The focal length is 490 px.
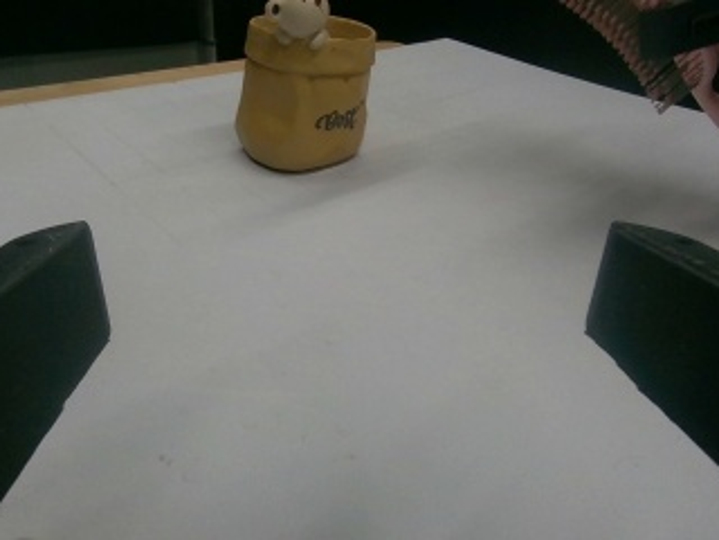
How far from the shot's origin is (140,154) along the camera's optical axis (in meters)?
0.30

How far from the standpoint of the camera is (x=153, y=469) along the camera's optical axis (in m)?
0.14

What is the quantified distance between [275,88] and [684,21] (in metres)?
0.20

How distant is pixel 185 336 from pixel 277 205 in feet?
0.35

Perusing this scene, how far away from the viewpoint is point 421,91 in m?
0.47

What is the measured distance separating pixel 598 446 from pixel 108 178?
27.0 cm

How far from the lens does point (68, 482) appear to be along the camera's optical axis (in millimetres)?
133

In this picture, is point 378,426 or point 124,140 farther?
point 124,140

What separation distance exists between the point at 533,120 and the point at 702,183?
0.452 ft

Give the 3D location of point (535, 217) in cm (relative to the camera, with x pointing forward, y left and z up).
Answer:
(29.8, -10.4, 3.1)

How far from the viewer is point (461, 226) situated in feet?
0.91

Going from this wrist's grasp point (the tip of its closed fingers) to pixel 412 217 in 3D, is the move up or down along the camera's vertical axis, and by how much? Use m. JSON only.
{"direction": "up", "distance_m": 0.025}

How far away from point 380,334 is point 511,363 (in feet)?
0.17

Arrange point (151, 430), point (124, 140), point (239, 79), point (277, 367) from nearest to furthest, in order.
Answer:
point (151, 430) < point (277, 367) < point (124, 140) < point (239, 79)

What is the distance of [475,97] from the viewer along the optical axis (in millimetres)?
476

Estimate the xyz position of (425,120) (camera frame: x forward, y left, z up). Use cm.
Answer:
(40.8, -5.4, 12.4)

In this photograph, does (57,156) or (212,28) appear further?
(212,28)

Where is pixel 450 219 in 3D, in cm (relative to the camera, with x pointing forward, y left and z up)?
(28.3, -5.1, 2.9)

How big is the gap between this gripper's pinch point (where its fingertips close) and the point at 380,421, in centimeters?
8.1

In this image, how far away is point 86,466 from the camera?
0.14 m

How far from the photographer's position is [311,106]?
278 mm

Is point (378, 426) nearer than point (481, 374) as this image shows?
Yes

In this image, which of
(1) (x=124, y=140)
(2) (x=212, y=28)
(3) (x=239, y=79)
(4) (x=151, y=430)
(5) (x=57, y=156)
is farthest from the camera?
(2) (x=212, y=28)

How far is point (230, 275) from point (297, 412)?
79 millimetres

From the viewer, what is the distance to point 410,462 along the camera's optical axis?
0.15 m

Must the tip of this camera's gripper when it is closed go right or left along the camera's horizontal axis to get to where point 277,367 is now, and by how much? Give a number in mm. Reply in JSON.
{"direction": "left", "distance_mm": 27}

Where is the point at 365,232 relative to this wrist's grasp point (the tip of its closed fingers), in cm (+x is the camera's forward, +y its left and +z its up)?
(15.2, -0.6, 1.5)
